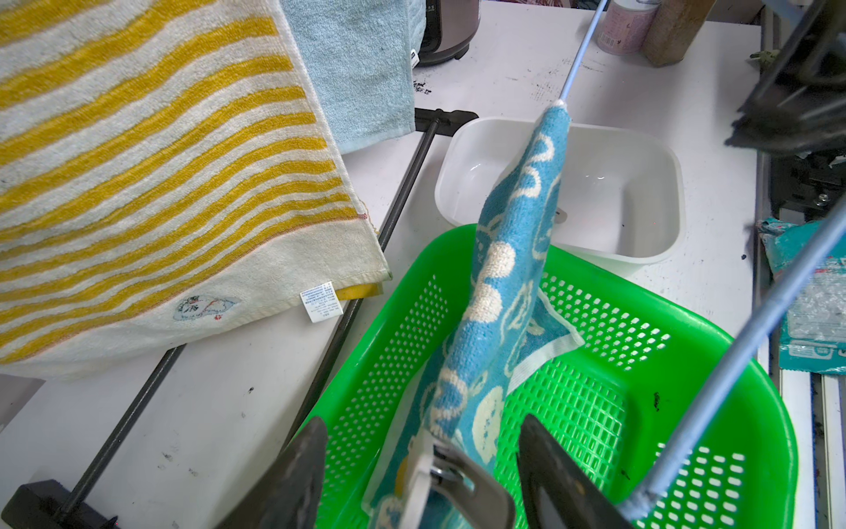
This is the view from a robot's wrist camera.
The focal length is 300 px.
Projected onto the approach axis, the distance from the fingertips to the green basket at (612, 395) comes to 133 mm.
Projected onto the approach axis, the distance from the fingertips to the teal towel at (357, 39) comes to 303 mm.
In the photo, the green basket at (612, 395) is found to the right of the gripper.
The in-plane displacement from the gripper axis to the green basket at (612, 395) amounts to 181 mm to the right and 147 mm down.
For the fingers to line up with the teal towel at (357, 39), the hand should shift 65 mm to the left.
